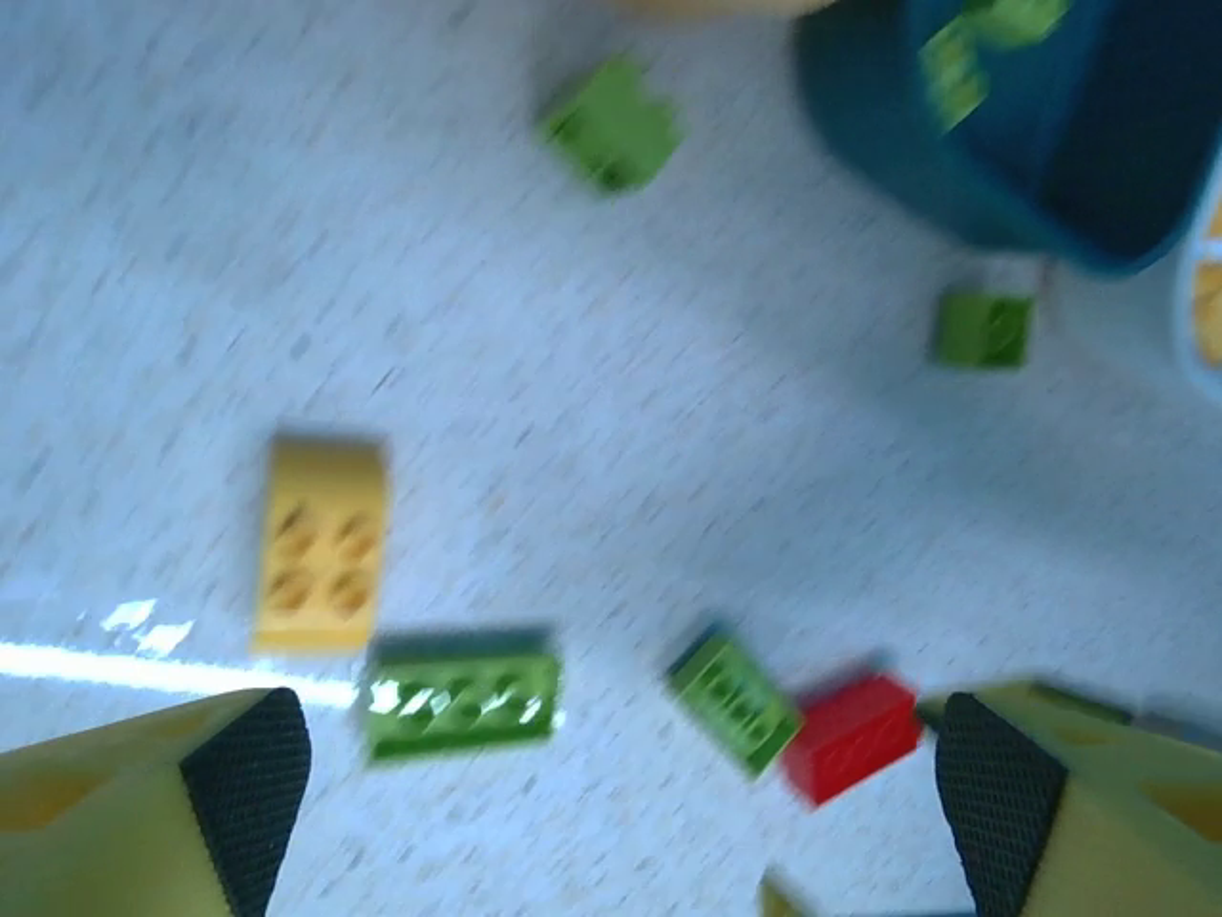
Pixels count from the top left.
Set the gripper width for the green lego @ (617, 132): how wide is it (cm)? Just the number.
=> 3.0
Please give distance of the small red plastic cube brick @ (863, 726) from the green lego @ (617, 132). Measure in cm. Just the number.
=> 25.7
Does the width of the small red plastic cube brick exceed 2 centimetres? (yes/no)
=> Yes
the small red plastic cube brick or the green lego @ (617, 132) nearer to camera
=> green lego
